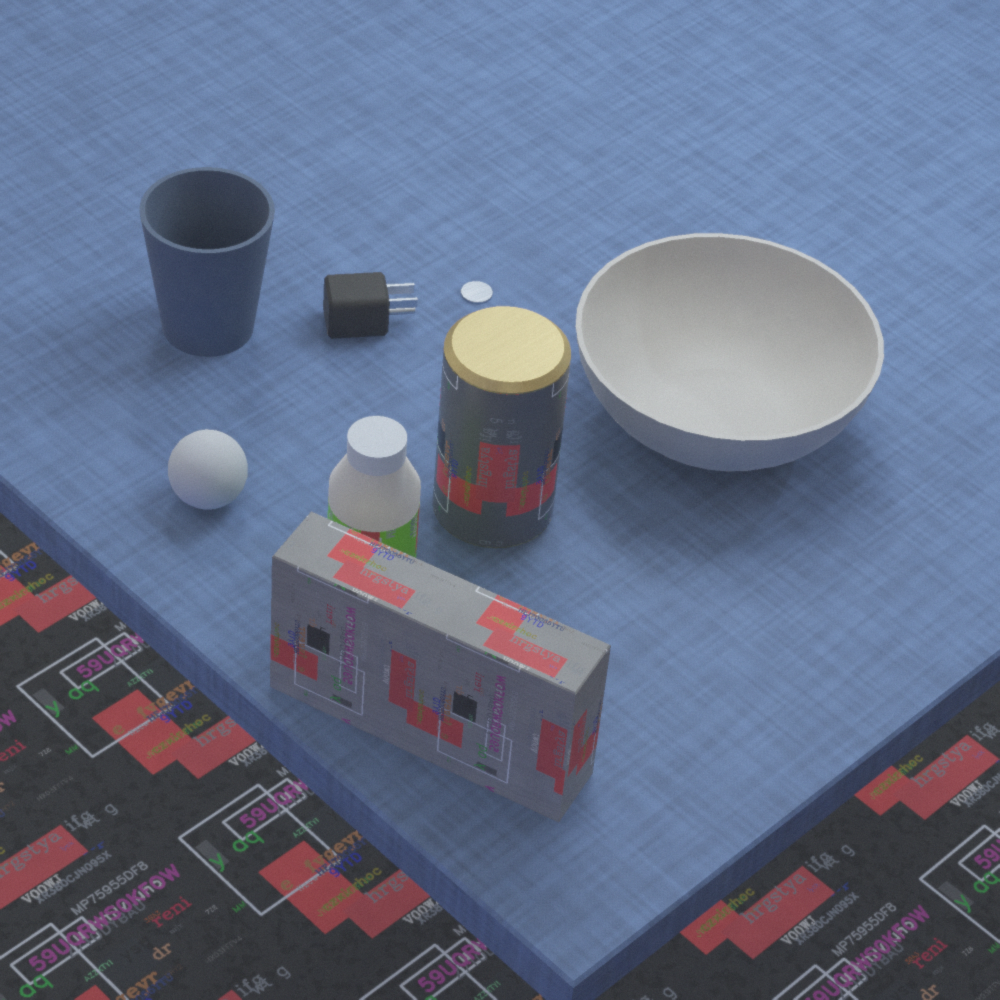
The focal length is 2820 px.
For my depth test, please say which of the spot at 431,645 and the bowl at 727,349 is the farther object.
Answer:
The bowl at 727,349.
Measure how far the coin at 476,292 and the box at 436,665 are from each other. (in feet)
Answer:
About 1.2ft.
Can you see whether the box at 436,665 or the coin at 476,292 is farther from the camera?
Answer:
The coin.
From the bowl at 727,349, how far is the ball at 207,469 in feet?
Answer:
About 1.1ft.
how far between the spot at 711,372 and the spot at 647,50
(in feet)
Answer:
About 1.0ft.
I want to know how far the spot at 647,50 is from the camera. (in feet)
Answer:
About 6.1ft.
